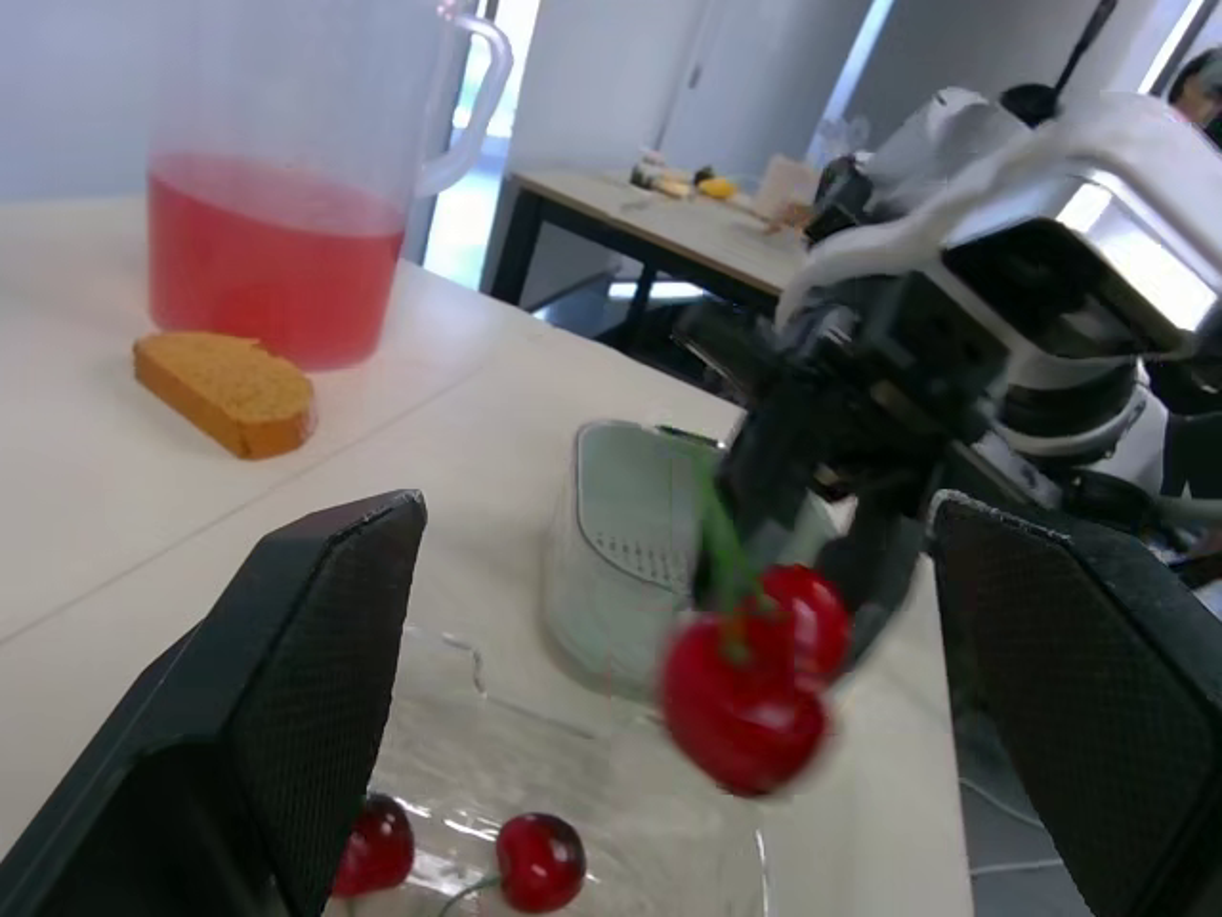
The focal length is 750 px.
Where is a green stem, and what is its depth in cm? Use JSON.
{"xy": [489, 879], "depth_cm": 26.3}
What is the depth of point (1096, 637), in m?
0.07
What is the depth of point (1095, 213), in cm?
12.7
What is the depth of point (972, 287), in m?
0.17
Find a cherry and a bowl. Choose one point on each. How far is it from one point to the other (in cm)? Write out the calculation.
Cherry: pixel (749, 717), depth ≈ 12.7 cm
Bowl: pixel (468, 759), depth ≈ 30.2 cm
Difference in the image plane ≈ 11.2 cm
Depth difference = 30.2 − 12.7 = 17.5 cm
Total distance = √(difference in the image plane² + depth difference²) = √(11.2² + 17.5²) = 20.8 cm
